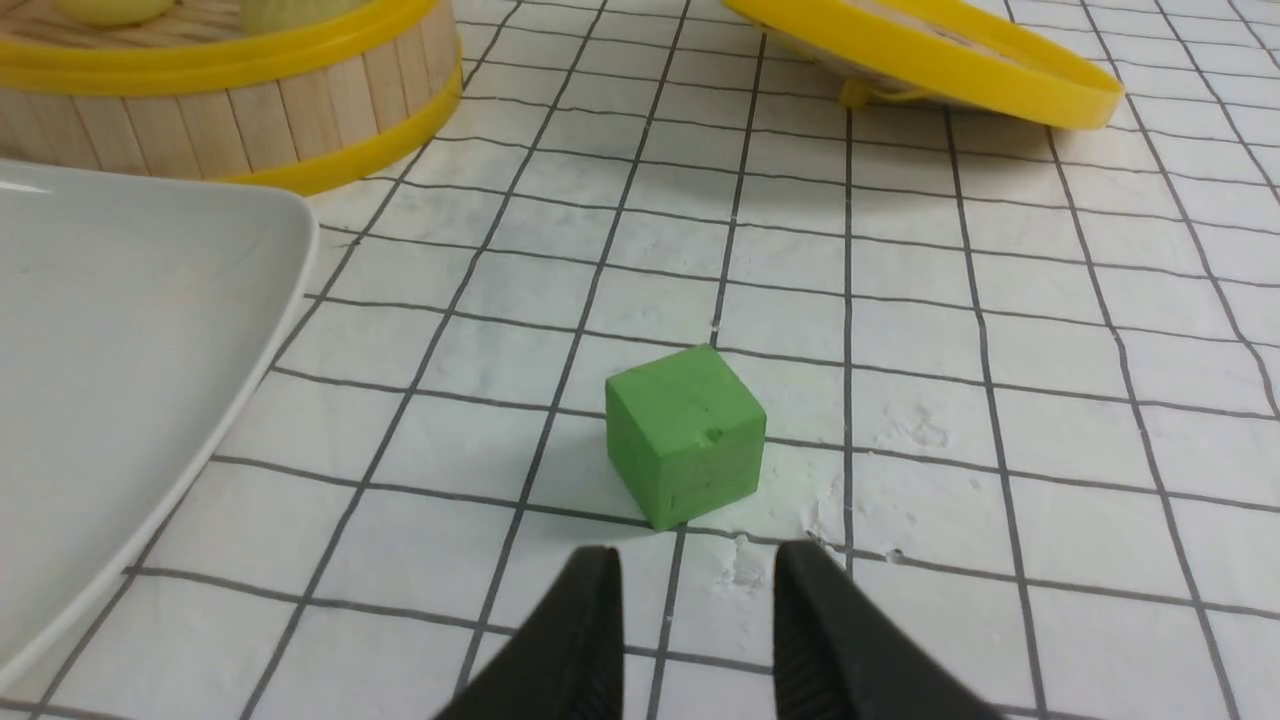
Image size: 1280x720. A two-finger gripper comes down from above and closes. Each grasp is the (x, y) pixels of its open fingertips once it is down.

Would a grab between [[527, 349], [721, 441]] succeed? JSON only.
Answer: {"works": false, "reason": "finger_hits_object"}

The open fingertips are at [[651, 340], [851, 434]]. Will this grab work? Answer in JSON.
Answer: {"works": false, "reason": "misses"}

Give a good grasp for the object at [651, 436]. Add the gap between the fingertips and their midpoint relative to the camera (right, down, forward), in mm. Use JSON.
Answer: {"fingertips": [[579, 410], [792, 518]], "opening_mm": 75, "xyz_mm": [6, 25, 269]}

